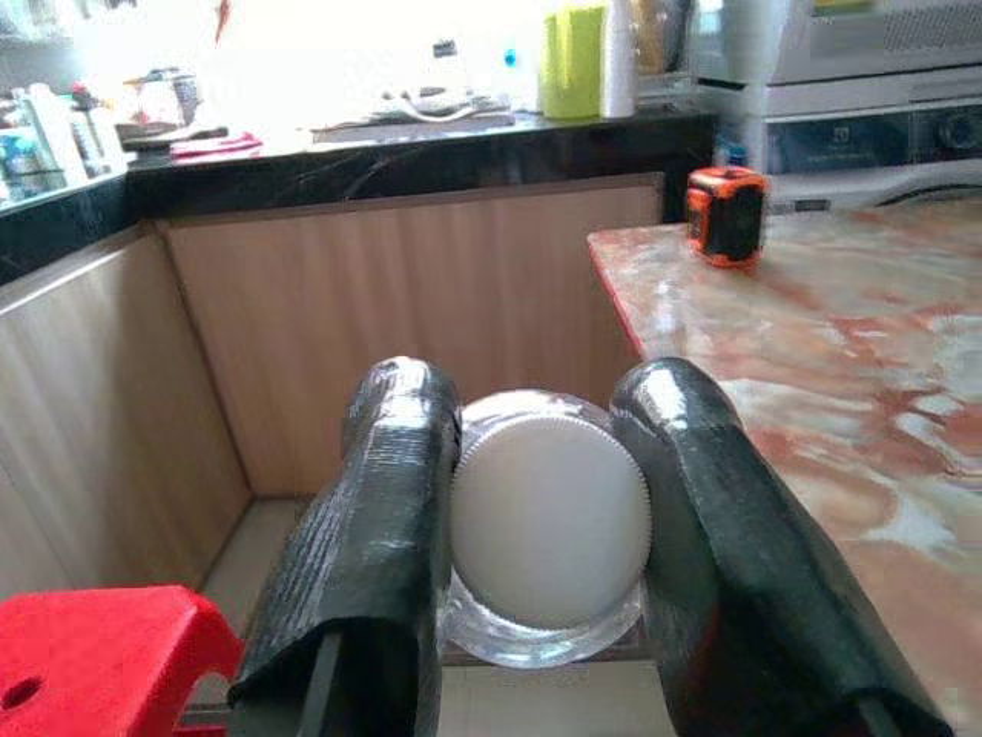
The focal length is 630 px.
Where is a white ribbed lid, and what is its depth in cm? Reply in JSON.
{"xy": [550, 524], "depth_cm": 8.0}
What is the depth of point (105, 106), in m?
1.323
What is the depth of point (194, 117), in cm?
143.9
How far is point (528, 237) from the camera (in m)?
1.149
